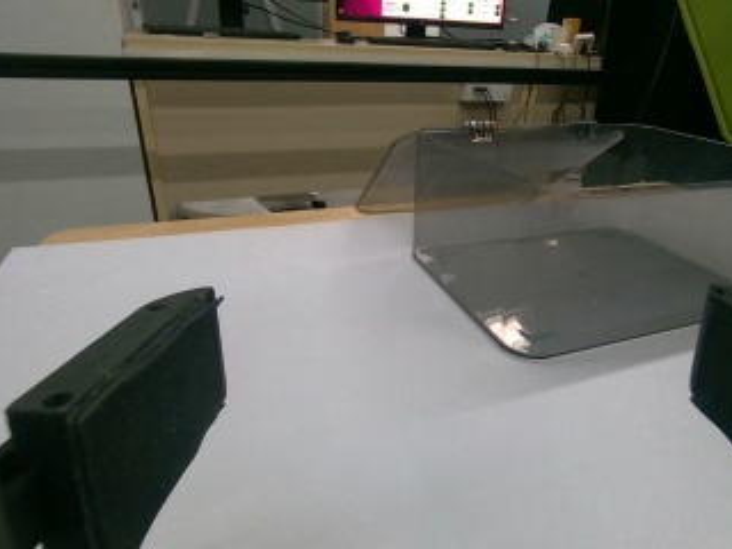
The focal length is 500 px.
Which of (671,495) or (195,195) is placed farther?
(195,195)

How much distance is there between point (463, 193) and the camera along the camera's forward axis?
29.5 centimetres

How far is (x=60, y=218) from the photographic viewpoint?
130.5 cm

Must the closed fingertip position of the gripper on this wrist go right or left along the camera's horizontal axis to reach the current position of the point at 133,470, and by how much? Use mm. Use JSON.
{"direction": "left", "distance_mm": 49}

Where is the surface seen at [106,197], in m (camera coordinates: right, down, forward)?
(-0.659, -0.196, 1.318)

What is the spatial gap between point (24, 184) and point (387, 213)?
1140 millimetres

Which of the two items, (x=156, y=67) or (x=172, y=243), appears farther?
(x=156, y=67)

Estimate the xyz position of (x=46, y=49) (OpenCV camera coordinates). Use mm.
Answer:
(-689, -489, 1129)

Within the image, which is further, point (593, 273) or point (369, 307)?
point (369, 307)

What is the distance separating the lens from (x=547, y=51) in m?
1.63

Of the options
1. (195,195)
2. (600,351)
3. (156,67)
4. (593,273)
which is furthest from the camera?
(195,195)

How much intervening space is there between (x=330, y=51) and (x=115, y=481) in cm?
143.3

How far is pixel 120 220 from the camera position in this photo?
1.36 meters

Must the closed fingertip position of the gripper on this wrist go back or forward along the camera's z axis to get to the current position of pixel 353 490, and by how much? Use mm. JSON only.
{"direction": "forward", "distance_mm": 82}

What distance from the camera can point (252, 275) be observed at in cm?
36.2

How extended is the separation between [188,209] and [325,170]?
40.6 cm

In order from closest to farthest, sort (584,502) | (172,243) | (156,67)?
(584,502), (172,243), (156,67)

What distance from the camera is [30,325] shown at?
0.30 metres

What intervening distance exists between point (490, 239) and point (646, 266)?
8.9 cm

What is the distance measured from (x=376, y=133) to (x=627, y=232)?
132.6 cm

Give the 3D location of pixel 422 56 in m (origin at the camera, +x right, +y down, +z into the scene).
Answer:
(0.164, -0.631, 1.423)

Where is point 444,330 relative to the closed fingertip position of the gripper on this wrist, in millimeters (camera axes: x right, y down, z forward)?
(30, 27, 187)

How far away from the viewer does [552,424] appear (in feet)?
0.74

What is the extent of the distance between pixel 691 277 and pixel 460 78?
102.1cm

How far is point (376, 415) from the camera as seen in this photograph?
0.763ft

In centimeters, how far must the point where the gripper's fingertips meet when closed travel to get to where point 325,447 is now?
12.7

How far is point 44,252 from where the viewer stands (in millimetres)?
390
